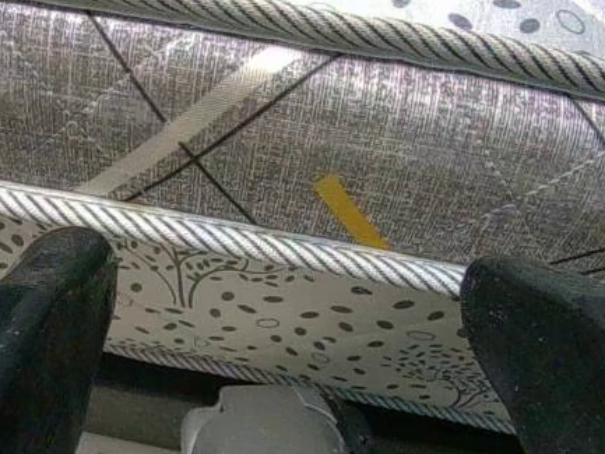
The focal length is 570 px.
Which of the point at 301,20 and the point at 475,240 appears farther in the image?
the point at 475,240

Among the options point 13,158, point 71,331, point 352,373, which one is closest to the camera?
point 71,331

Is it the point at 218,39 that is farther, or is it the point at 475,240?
the point at 475,240

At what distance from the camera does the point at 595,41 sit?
0.159 m

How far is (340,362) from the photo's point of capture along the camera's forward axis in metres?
0.262

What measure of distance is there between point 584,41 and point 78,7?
137mm

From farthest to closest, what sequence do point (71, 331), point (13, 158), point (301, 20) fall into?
point (13, 158)
point (301, 20)
point (71, 331)

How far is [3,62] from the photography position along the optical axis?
15.7cm

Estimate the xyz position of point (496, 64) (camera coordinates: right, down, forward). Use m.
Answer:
(0.051, -0.042, 0.153)

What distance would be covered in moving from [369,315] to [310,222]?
0.180 ft

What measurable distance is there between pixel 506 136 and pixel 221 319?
0.138m

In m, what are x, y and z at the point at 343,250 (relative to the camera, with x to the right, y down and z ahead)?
(0.013, 0.008, 0.182)

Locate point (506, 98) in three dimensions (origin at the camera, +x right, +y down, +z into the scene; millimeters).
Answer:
(54, -34, 156)

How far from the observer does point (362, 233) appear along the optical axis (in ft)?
0.585

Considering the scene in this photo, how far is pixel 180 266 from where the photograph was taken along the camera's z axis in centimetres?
21.0

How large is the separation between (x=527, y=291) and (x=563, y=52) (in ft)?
0.309

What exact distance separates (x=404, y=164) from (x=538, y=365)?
0.089 m

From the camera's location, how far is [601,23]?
165 millimetres

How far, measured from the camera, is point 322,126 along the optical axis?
0.160 metres

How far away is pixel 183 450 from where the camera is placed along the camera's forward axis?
0.237m

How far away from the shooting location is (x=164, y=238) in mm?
185

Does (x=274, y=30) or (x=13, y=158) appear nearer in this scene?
(x=274, y=30)

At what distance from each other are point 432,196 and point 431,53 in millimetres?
40
